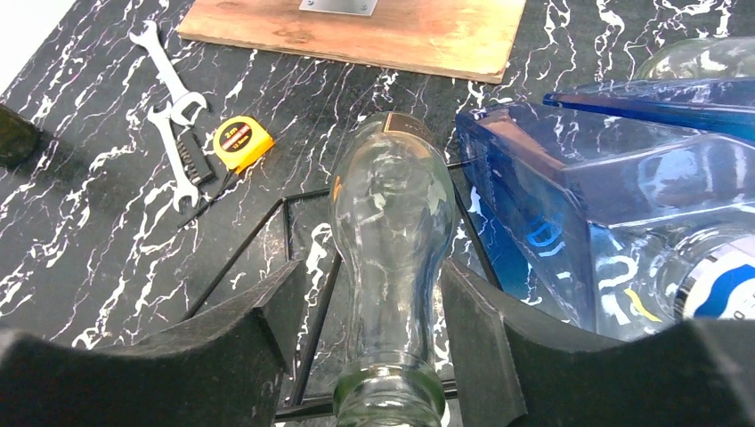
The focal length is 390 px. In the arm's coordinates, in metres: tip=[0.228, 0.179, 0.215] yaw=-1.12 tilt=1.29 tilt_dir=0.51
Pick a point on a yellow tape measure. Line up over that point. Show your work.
Yellow tape measure: pixel (242, 141)
Where the gripper would land: (370, 277)
Gap right in the picture ≈ -0.177 m
Gap up in the picture ≈ 0.201 m
Picture right, in the arm's axes = (cos(yaw), sin(yaw)) = (cos(-1.12), sin(-1.12)) = (0.436, -0.900)
Picture up, in the arm's axes = (-sin(yaw), cos(yaw)) = (0.900, 0.436)
Move = gap right · picture right + gap up · picture up = -0.177 · (0.436, -0.900) + 0.201 · (0.900, 0.436) = (0.104, 0.247) m
New position = tip + move = (0.228, 0.179) + (0.104, 0.247) = (0.332, 0.426) m
Length of the move = √(0.104² + 0.247²) = 0.268 m
Lined up before moving (within 0.02 m)? 0.268 ≥ 0.02, so no
